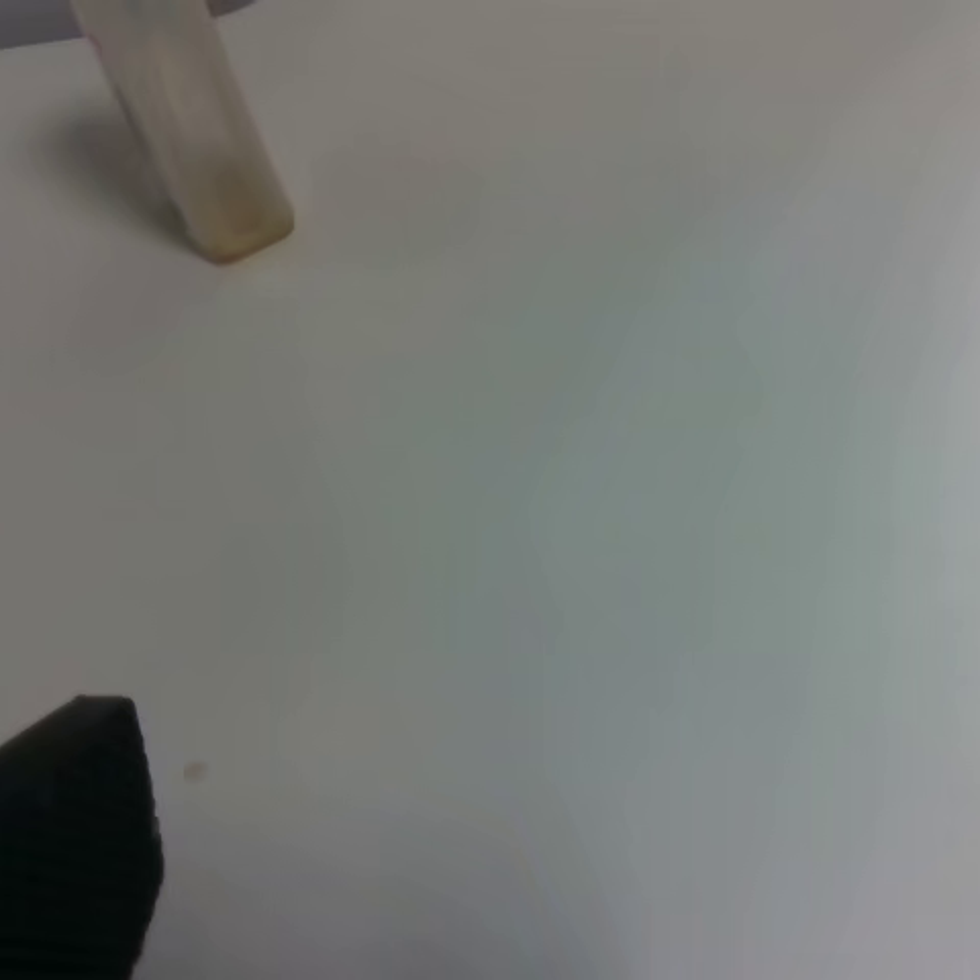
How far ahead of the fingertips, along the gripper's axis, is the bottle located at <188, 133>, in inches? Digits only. 15.0
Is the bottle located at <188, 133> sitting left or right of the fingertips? left
